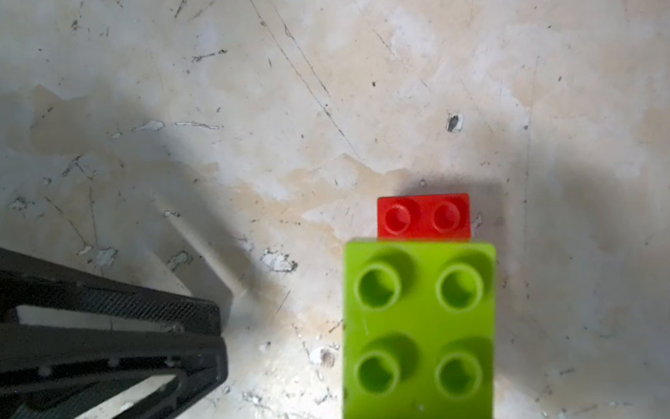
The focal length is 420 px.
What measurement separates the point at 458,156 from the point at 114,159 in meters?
0.147

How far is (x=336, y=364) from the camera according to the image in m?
0.161

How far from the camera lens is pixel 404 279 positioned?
8.5 cm

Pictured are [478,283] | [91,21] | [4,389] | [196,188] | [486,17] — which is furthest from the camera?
[91,21]

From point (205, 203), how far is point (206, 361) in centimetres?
6.4

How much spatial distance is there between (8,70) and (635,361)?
288 mm

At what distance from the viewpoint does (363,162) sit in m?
0.165

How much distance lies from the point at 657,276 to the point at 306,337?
12.8 cm

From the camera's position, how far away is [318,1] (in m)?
0.178

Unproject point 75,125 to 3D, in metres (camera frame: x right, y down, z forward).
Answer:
(-0.111, -0.035, 0.208)

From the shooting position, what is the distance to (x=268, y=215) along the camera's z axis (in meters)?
0.175

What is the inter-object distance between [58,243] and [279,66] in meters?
0.119

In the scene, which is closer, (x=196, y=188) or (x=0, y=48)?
(x=196, y=188)

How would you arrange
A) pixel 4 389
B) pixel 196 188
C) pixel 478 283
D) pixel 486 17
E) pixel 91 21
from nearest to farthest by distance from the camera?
pixel 478 283, pixel 4 389, pixel 486 17, pixel 196 188, pixel 91 21

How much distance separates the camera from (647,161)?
0.133 m

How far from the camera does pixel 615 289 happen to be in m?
0.133

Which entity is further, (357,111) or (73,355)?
(357,111)

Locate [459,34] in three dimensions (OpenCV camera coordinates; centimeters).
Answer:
(4.9, -6.3, 15.8)

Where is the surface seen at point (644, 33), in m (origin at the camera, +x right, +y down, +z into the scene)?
(0.113, -0.060, 0.137)

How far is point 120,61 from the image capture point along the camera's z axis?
0.670 ft

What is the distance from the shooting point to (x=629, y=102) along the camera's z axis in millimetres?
137

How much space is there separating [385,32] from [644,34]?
9.7 centimetres

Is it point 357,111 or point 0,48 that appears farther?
point 0,48
